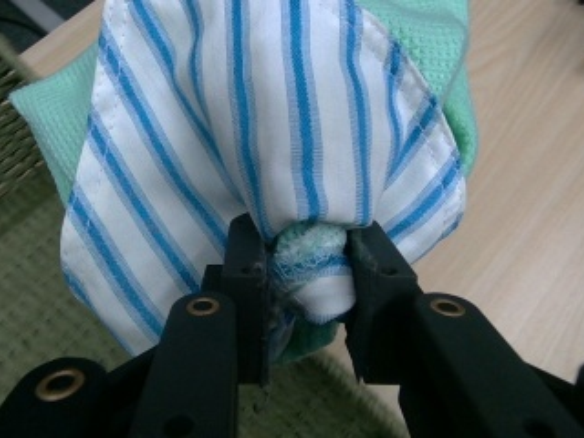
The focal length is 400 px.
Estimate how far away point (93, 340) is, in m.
0.282
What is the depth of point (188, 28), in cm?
9.7
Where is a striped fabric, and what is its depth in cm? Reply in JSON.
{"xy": [267, 115], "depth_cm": 8.2}
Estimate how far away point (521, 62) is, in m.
0.357
